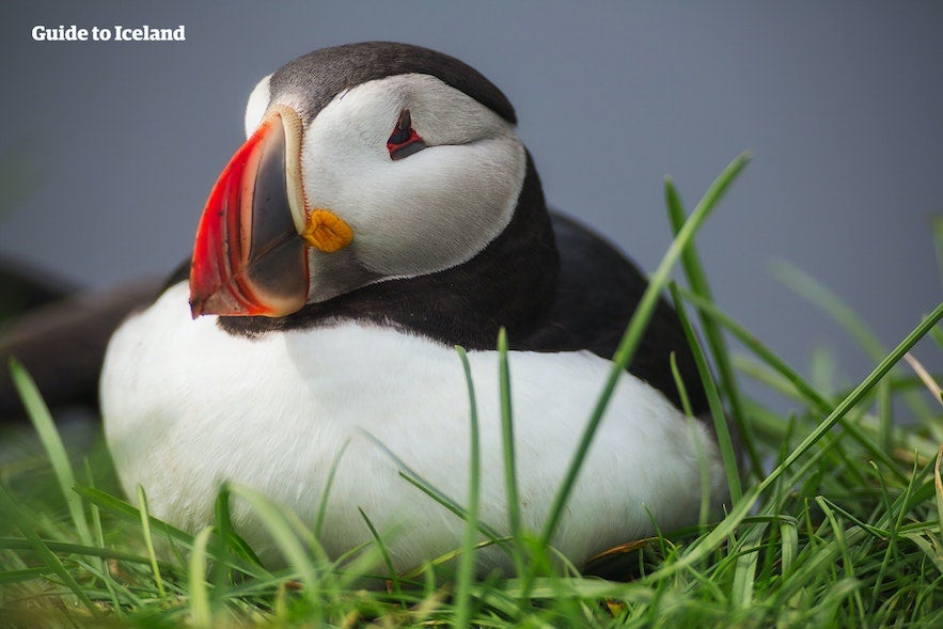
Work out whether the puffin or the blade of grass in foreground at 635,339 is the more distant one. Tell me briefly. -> The puffin, by depth.
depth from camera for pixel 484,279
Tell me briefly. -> I'd estimate 459 millimetres.
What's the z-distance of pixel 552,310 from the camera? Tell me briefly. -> It's roughly 484 millimetres from the lens.
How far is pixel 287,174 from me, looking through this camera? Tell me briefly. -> Approximately 422 millimetres.
